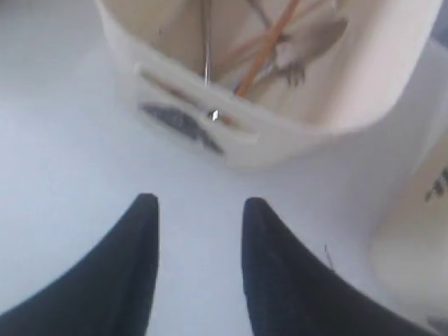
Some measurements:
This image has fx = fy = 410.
- Suppose the slim steel utensil at (205, 24) gets towed away from the steel fork at (299, 67). Which side of the slim steel utensil at (205, 24) is at the back, right or left?
= right
- Suppose the slim steel utensil at (205, 24) gets packed so it sits right over the steel fork at (299, 67). In the photo, does the slim steel utensil at (205, 24) move left or right?
= right
